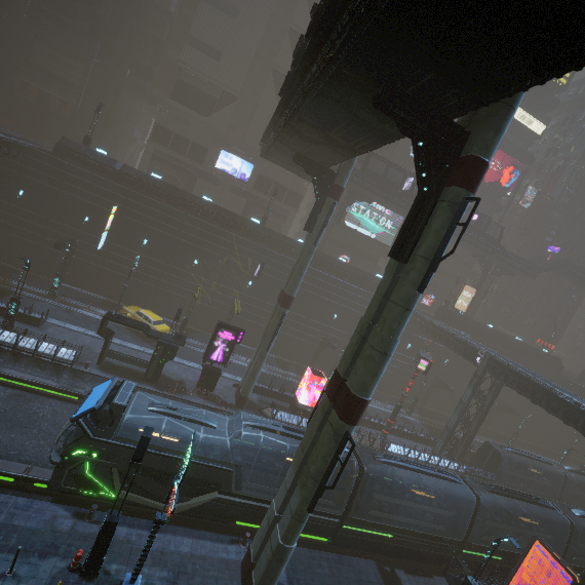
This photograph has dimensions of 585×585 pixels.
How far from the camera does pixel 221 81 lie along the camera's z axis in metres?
45.9

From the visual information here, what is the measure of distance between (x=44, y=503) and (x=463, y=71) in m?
21.7

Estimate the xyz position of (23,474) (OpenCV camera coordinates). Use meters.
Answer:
(-12.25, 8.25, 15.29)

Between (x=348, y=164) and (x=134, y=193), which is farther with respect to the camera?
(x=134, y=193)

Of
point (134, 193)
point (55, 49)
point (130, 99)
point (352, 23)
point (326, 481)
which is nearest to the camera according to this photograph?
point (352, 23)

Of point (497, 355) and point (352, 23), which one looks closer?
point (352, 23)

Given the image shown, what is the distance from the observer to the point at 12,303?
23.6 m

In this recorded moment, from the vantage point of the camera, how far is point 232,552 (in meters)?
15.8

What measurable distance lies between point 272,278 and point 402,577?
28.0 metres

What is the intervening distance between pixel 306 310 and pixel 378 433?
1568 cm

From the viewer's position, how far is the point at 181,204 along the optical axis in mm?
35496

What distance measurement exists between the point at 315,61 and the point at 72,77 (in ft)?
155

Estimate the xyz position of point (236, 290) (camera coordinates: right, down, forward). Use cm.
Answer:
(-658, -25, 3859)

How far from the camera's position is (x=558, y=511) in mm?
23078

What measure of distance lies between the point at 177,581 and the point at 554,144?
79.7m

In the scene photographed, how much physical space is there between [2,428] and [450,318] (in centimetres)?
4662

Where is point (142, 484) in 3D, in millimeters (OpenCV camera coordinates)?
(-6759, 8613, 15135)

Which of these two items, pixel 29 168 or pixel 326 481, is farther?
pixel 29 168

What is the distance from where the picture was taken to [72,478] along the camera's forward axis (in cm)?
1491

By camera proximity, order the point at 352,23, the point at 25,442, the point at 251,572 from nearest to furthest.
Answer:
the point at 352,23 < the point at 251,572 < the point at 25,442

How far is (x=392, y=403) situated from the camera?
142ft

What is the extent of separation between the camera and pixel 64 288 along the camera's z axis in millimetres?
33601

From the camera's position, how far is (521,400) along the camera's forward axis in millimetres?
51286
